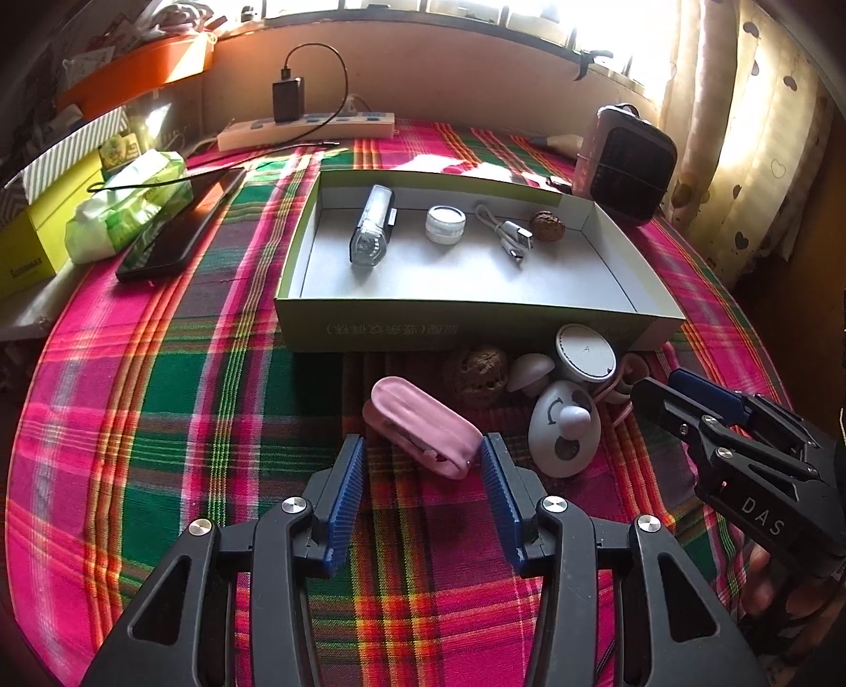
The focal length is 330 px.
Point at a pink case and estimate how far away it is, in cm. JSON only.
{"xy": [420, 428], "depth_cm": 11.6}
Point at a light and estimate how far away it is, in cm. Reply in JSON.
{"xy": [373, 232], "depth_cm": 17.5}
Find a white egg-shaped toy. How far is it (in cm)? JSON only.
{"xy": [566, 428], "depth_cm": 12.5}
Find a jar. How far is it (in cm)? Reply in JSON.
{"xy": [446, 223], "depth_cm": 20.7}
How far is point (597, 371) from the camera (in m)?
0.133
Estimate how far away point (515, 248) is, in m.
0.220
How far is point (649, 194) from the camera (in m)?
0.269
